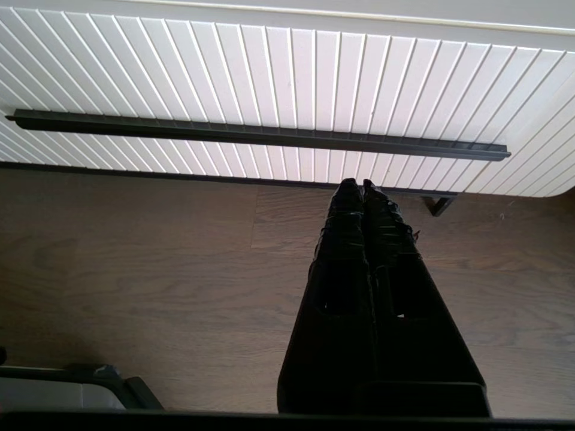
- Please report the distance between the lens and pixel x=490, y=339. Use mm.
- about 603 mm
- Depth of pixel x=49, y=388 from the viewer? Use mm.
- about 410 mm
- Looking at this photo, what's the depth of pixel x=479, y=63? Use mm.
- about 327 mm
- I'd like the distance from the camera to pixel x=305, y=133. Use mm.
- about 459 mm
